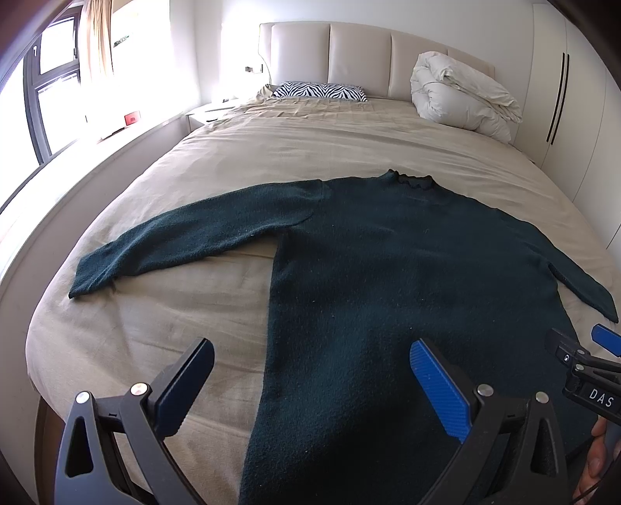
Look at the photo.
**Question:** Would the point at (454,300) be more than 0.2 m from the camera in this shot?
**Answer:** yes

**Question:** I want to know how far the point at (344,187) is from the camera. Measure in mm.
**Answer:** 431

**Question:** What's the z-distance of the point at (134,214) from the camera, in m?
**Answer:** 0.382

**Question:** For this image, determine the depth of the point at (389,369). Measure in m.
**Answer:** 0.188

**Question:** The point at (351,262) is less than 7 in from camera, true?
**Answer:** no

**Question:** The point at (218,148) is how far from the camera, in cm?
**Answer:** 60.5

